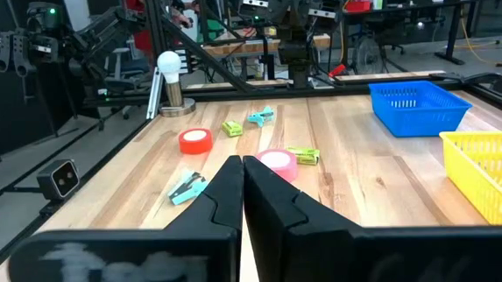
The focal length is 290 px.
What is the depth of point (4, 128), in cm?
249.5
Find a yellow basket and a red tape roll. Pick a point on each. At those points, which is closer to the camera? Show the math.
Yellow basket: pixel (471, 147), depth ≈ 36.4 cm
Red tape roll: pixel (195, 138), depth ≈ 52.3 cm
Depths: 36.4 < 52.3
Closer to the camera: yellow basket
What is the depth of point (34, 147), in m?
2.77
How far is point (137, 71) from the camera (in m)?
3.53
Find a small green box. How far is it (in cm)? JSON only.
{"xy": [232, 128], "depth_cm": 56.7}
